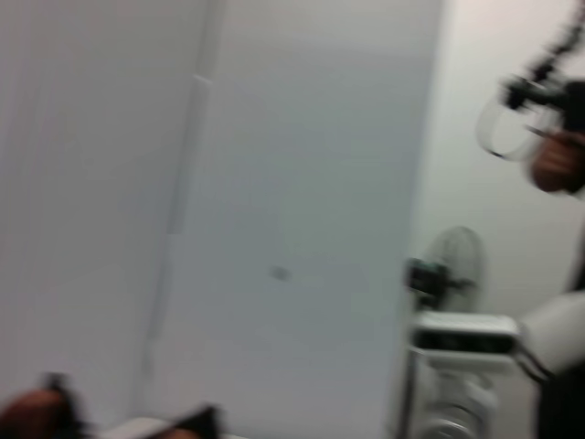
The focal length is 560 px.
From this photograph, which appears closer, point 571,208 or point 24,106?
point 24,106

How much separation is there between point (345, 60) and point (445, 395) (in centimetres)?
53.5

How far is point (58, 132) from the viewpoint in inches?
25.18

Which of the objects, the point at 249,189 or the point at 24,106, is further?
the point at 249,189

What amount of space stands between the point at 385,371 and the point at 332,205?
10.83 inches

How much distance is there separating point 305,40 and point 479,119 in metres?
1.417

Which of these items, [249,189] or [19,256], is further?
[249,189]

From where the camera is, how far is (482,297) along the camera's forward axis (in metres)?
2.146

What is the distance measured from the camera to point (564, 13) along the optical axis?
6.749 feet

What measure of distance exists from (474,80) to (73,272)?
5.897 feet

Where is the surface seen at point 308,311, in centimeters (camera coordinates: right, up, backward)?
(3.6, -14.5, -90.2)

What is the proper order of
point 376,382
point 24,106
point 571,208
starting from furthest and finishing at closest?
point 571,208, point 376,382, point 24,106

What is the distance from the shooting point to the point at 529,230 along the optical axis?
2.128 m

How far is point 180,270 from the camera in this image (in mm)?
938

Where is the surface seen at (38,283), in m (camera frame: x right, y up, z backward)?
(-0.286, -0.072, -0.649)

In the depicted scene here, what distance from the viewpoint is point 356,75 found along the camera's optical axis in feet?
2.874

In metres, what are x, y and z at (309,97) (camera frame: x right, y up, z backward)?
(0.037, 0.198, -0.887)

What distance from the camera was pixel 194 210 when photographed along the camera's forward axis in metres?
0.932

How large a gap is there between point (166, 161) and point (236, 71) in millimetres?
182

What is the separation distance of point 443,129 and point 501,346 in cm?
176.7

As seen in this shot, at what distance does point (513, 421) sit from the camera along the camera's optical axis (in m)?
2.066

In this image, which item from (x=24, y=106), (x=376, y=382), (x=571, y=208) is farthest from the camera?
(x=571, y=208)

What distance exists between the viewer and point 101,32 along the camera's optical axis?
681 millimetres
